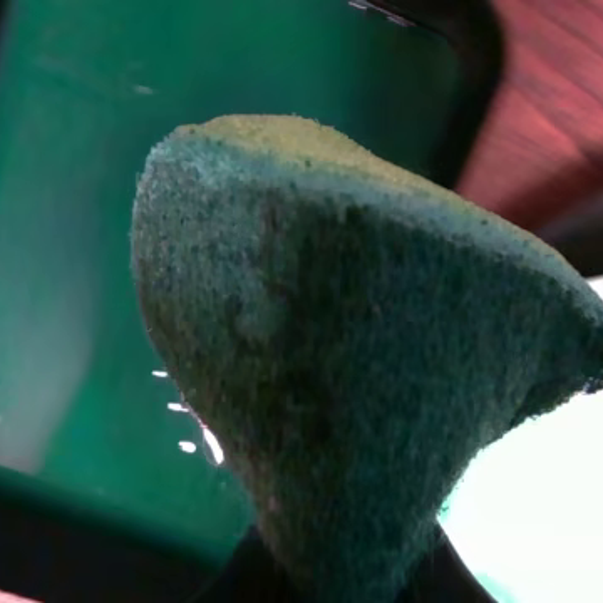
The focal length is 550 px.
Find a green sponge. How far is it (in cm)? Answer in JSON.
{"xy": [376, 325], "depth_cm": 6.1}
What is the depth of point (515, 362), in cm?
6.6
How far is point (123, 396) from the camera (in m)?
0.24
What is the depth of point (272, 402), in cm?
6.4
